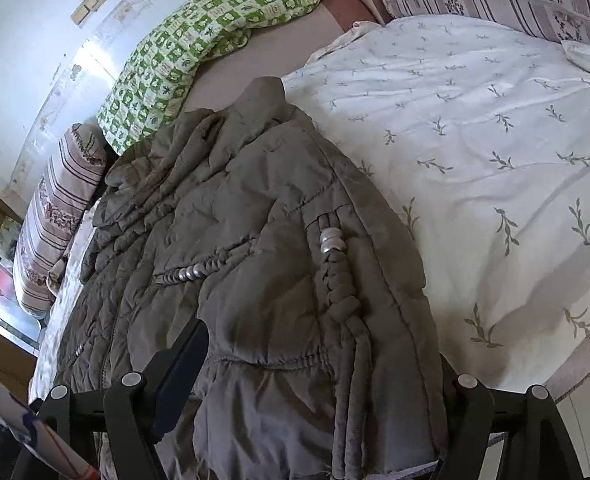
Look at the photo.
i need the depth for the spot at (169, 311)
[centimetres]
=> Estimated at 18.9 centimetres.
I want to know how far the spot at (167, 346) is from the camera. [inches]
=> Maybe 6.5 inches.
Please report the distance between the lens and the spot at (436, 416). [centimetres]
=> Somewhere near 6.0 centimetres.
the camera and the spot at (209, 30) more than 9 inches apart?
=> yes
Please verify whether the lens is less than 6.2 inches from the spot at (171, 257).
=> no
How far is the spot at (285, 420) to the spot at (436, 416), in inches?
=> I get 2.1 inches.
